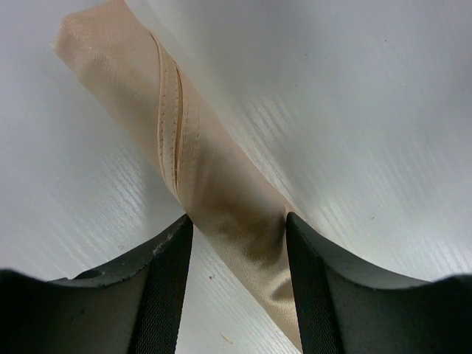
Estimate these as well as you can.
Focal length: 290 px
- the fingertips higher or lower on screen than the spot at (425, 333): Higher.
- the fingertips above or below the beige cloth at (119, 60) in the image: Below.
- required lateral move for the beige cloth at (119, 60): Left.
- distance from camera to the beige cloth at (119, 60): 12 centimetres.
